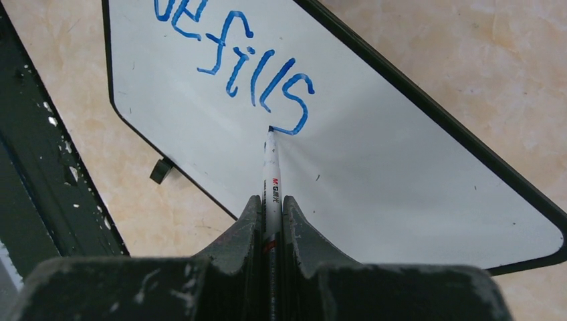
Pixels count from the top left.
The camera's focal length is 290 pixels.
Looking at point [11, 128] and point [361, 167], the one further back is point [11, 128].
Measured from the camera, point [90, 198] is 12.5 inches away.
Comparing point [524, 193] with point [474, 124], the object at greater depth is point [474, 124].
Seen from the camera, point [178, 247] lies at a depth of 12.5 inches.
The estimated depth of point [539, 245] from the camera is 5.5 inches.
